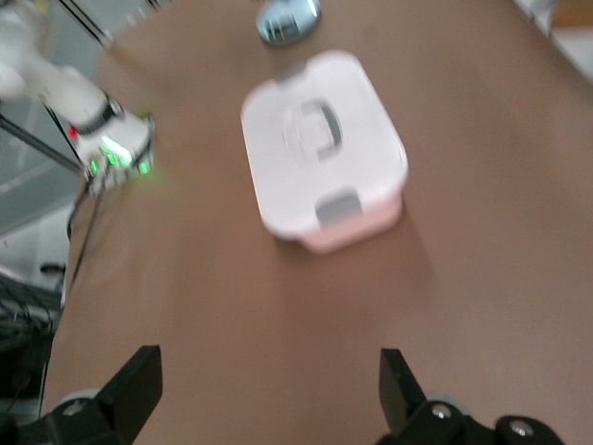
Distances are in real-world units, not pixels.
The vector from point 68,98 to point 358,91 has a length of 676 mm.
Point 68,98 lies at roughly 856 mm from the camera.
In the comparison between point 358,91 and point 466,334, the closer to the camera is point 466,334.
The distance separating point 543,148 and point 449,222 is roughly 200 mm.
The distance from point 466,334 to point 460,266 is 105 mm.
